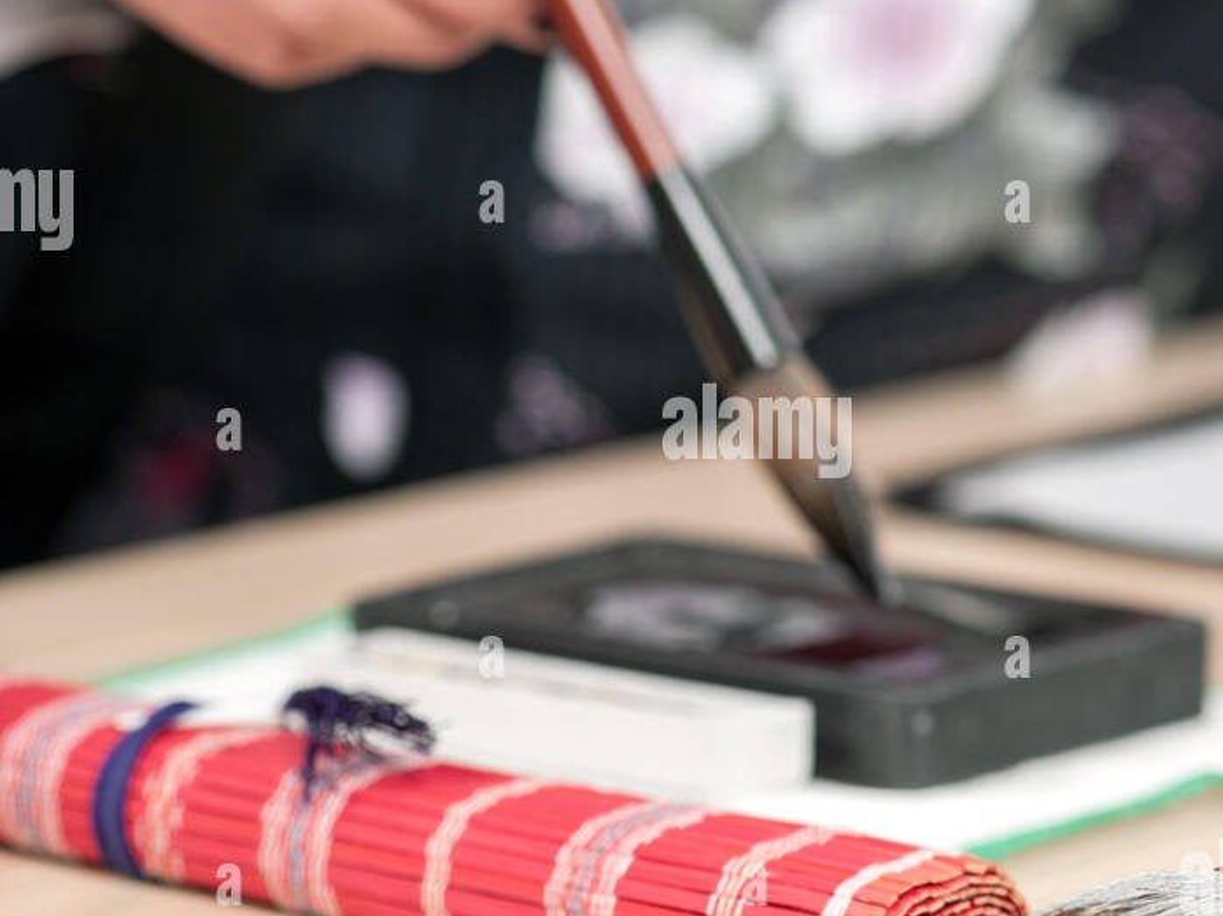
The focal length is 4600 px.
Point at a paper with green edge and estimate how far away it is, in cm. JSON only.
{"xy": [947, 808], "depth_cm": 74.0}
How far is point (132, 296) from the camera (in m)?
1.050
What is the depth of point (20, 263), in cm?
104.9
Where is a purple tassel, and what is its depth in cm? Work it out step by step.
Pixel: (351, 729)
Opposite edges: (281, 713), (431, 731)
Size in pixels = √((431 - 281)² + (731 - 713)²) = 151 px
Physical size ≈ 2.4 cm
Distance from the camera = focal length × physical size / size in pixels = 4600 × 2.4 / 151 = 73.1 cm
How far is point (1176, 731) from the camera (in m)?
0.783
